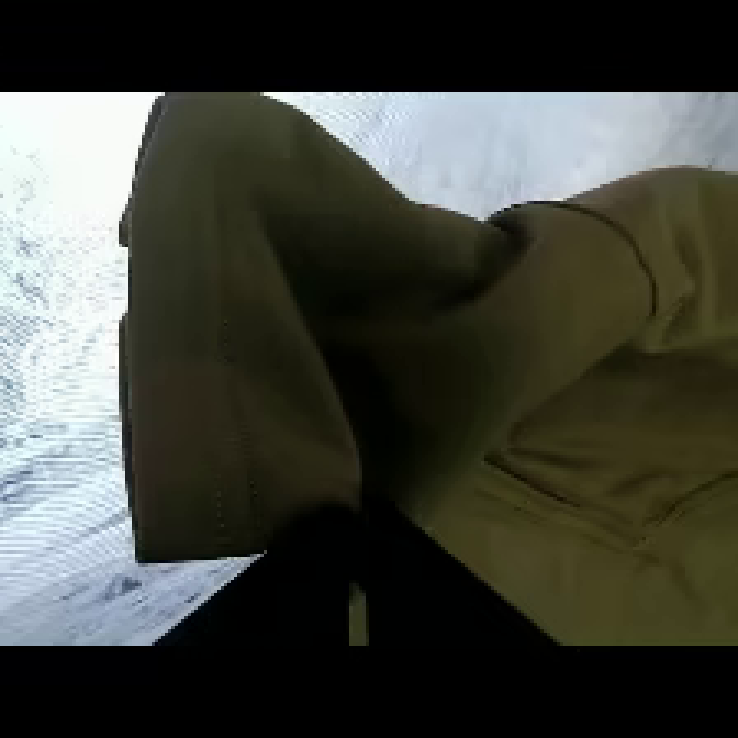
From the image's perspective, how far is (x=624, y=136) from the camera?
292mm

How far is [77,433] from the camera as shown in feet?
0.786

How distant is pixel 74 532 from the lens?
0.252 m

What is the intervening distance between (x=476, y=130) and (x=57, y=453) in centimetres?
16.9

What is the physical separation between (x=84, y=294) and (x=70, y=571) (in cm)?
9.4

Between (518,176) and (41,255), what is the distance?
0.161 m

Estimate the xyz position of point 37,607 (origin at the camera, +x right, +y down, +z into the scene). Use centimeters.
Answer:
(-10.0, 7.4, 25.8)

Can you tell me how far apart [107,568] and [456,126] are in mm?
186

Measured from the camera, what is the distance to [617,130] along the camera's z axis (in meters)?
0.289

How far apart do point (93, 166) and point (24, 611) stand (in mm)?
144

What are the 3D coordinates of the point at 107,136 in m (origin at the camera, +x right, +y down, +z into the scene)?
(-0.063, -0.065, 0.211)

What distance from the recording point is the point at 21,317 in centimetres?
21.9

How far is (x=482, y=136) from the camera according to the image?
264mm

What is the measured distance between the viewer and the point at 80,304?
0.225 m

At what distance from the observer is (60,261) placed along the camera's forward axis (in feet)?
0.714

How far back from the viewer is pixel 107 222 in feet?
0.719

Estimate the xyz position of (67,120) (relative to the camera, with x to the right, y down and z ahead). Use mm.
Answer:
(-72, -68, 205)

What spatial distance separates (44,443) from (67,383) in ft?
0.066
